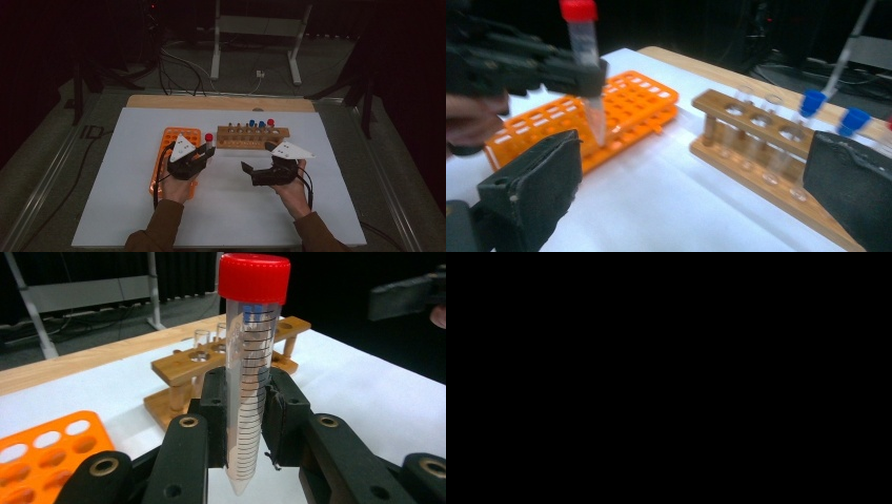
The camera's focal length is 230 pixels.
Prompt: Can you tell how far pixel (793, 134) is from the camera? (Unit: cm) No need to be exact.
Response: 21 centimetres

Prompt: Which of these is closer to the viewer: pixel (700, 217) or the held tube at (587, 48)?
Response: the held tube at (587, 48)

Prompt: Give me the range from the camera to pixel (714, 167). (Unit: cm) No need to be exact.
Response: 29 centimetres

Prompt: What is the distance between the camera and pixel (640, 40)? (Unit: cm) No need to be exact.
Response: 157 centimetres

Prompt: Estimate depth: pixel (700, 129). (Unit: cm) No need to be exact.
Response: 35 centimetres

